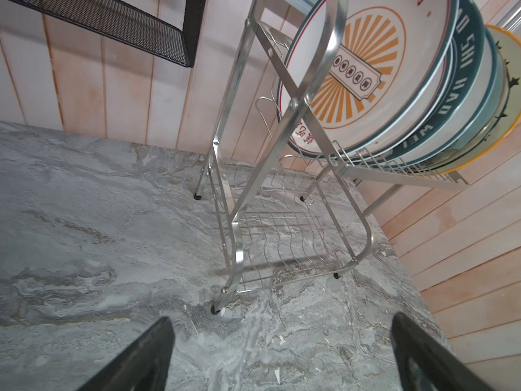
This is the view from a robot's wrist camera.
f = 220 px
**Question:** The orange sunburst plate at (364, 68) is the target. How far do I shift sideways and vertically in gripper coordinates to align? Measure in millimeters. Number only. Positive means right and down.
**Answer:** 91, -100

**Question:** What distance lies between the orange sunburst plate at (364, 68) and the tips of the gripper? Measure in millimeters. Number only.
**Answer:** 257

